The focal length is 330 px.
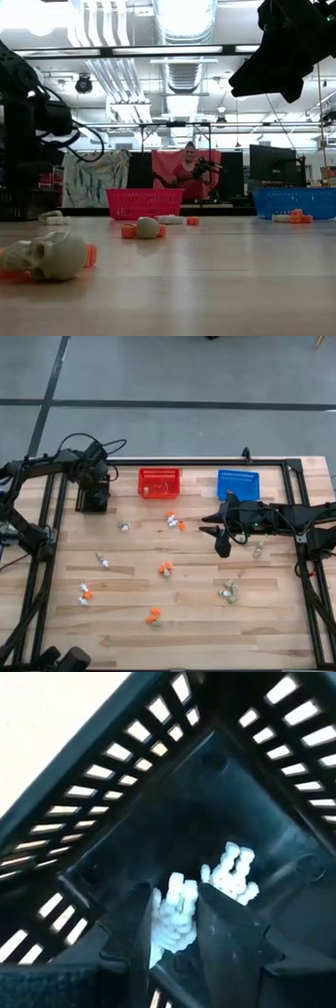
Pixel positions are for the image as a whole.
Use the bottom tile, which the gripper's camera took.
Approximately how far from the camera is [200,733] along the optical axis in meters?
0.11

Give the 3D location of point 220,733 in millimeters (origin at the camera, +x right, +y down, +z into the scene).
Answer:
(18, -36, 110)

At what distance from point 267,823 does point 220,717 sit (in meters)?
0.04

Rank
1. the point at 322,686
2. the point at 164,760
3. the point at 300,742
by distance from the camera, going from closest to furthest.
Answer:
the point at 322,686
the point at 300,742
the point at 164,760

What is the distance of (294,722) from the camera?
0.08m

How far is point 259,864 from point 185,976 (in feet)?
0.17

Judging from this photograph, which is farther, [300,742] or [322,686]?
[300,742]

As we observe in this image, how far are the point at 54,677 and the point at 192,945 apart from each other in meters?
0.11

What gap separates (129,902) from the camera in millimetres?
90

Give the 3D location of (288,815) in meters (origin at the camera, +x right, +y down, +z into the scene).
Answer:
(0.041, -0.008, 0.115)

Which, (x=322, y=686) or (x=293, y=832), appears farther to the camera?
(x=293, y=832)

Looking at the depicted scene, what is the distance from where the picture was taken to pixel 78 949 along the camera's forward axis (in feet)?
0.20

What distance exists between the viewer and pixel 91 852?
4.80 inches

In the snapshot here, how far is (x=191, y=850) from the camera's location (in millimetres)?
120

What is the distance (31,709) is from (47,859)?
56mm

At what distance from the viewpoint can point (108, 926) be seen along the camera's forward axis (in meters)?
0.07

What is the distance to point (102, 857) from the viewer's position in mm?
122
